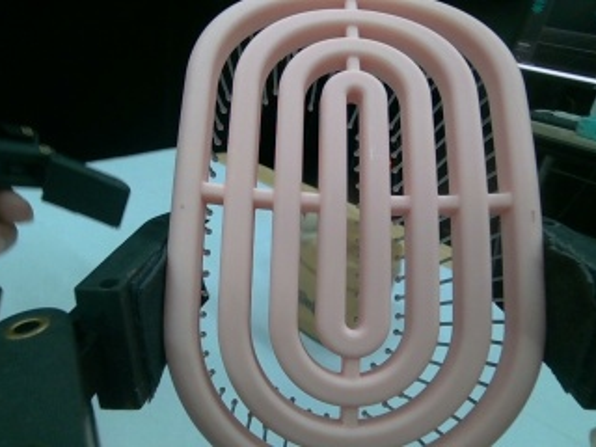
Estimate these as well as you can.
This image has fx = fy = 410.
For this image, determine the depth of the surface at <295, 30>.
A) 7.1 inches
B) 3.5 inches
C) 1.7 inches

B

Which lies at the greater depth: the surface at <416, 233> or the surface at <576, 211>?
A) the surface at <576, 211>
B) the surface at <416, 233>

A

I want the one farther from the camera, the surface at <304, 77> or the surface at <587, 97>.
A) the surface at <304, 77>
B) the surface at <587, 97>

B

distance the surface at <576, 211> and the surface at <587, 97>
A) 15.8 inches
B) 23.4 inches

A

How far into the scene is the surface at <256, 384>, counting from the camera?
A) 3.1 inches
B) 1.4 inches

A

